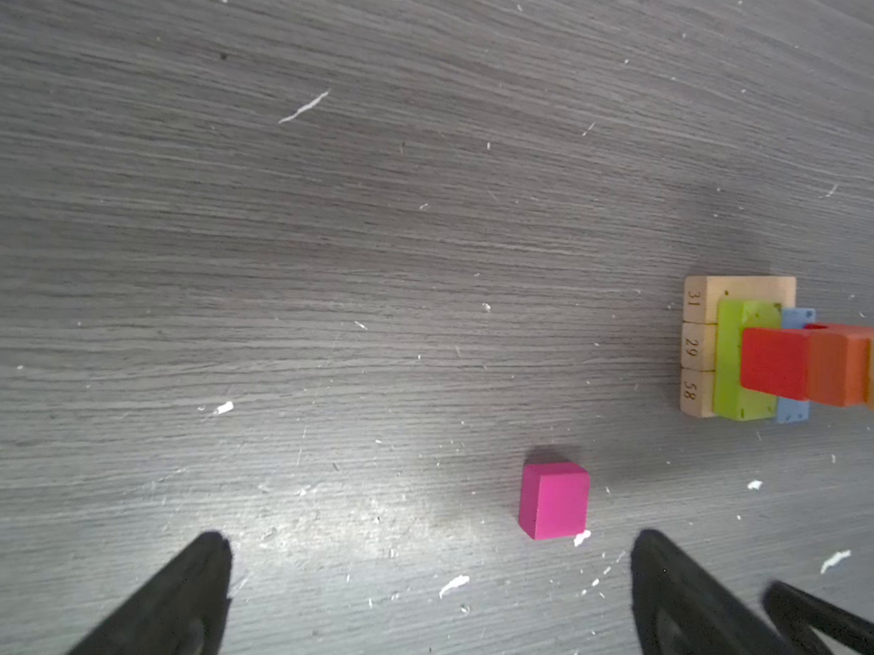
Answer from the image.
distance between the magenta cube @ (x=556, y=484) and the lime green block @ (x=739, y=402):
109 mm.
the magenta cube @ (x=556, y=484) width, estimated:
34 mm.
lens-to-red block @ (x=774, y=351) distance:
216 mm.
